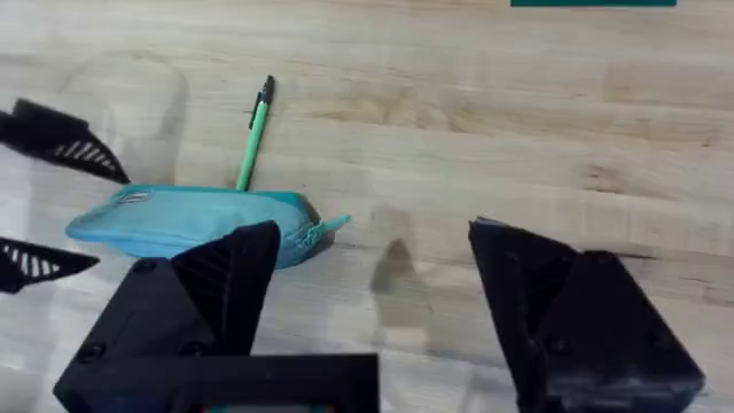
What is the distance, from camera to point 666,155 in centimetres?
40.0

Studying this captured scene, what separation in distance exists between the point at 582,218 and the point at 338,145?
255 millimetres

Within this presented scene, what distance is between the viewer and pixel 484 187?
42.2cm

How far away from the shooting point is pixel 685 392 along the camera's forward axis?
9.6 centimetres

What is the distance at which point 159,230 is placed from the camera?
370mm

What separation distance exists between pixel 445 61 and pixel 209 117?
27.4 cm

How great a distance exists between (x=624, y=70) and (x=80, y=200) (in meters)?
0.61

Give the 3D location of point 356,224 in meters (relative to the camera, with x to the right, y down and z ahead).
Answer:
(-0.017, 0.025, 0.437)

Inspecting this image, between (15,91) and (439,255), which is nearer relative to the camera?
(439,255)

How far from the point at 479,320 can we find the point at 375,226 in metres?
0.14

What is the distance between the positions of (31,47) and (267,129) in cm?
35.2

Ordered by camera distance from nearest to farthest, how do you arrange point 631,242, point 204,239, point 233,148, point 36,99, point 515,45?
point 204,239
point 631,242
point 515,45
point 233,148
point 36,99

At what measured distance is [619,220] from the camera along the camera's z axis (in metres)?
0.40

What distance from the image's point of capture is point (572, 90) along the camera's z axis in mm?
424

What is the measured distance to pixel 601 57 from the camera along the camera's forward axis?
425mm

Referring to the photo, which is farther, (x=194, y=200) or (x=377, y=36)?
(x=377, y=36)

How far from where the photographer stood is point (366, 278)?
0.43 m

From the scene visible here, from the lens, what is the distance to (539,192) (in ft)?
1.36

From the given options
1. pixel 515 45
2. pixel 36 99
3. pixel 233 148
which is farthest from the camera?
pixel 36 99

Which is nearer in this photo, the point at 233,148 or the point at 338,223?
the point at 338,223

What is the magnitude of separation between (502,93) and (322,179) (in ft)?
0.68

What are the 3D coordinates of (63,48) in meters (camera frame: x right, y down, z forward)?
(-0.393, -0.194, 0.533)

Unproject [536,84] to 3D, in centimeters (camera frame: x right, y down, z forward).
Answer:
(16.8, -12.0, 43.1)
